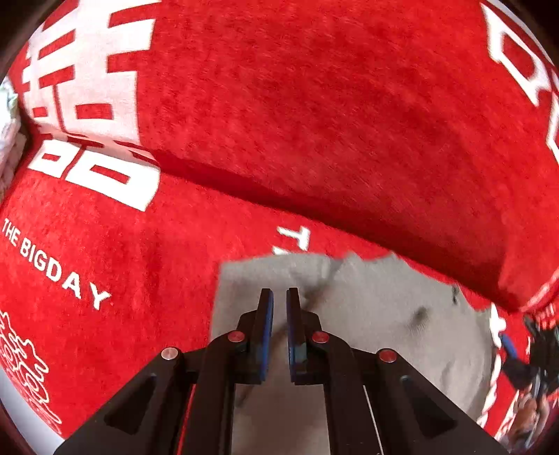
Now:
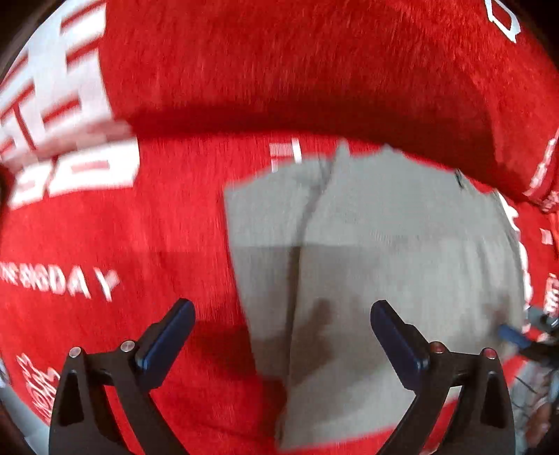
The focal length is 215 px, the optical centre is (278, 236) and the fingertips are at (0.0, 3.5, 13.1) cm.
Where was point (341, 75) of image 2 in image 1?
[369, 188]
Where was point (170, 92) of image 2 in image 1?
[196, 145]
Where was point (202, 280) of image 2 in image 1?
[181, 338]
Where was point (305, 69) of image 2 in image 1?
[333, 173]
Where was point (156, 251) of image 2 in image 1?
[149, 288]
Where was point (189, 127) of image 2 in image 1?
[209, 180]
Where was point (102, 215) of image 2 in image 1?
[108, 228]
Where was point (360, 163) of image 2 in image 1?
[362, 268]
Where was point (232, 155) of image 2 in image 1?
[243, 221]
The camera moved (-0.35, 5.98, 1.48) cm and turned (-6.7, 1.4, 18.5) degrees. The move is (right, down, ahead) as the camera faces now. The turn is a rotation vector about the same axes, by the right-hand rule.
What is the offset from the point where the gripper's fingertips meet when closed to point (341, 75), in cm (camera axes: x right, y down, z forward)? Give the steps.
Same point in image 1: (369, 188)
Lens distortion: too large to triangulate
Estimated depth ~ 13.9 cm
Right of the camera ~ 5.3 cm
Down from the camera ~ -13.7 cm
From the fingertips = (right, down, depth) - fingertips = (5.3, -13.7, 13.9) - (0.0, 3.5, 13.1) = (5.3, -17.2, 0.8) cm
Between the fingers? no
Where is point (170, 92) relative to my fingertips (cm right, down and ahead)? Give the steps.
Same point in image 1: (196, 145)
Lens distortion: too large to triangulate
Estimated depth ~ 14.9 cm
Right of the camera ~ -10.2 cm
Down from the camera ~ -13.5 cm
From the fingertips = (right, down, depth) - fingertips = (-10.2, -13.5, 14.9) - (0.0, 3.5, 13.1) = (-10.2, -17.0, 1.8) cm
Between the fingers? no
